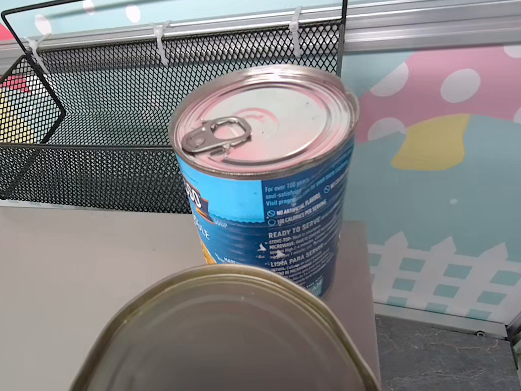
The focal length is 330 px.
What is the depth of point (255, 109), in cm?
15.9
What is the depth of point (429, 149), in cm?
37.8
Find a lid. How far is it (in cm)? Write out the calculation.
Position in the image: (269, 118)
Edges: (170, 133), (357, 107)
Span in pixels = √((357 - 170)² + (133 - 107)²) = 189 px
True span ≈ 8.3 cm
Distance = focal length · true span / span in pixels = 330 · 8.3 / 189 = 14.5 cm
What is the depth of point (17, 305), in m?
0.25
